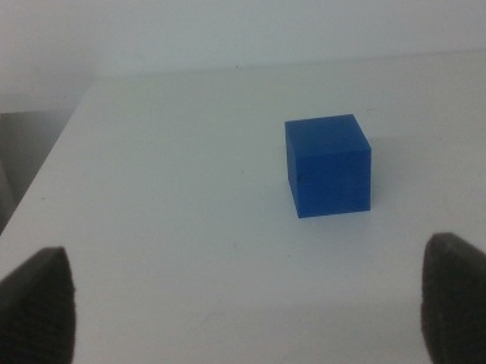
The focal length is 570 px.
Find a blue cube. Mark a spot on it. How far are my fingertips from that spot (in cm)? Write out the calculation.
Where the fingertips would meet: pixel (259, 276), depth ≈ 11.9 cm
Blue cube: pixel (326, 142), depth ≈ 38.3 cm
Ahead = object depth − fingertip depth = 38.3 − 11.9 = 26.4 cm
Right of the fingertips ≈ 5.3 cm
Down from the fingertips ≈ -2.6 cm
Straight-line distance = √(ahead² + right² + down²) = √(26.4² + 5.3² + (-2.6)²) = 27.1 cm
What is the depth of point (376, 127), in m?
0.501
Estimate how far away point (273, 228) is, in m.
0.396
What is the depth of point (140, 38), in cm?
63.7
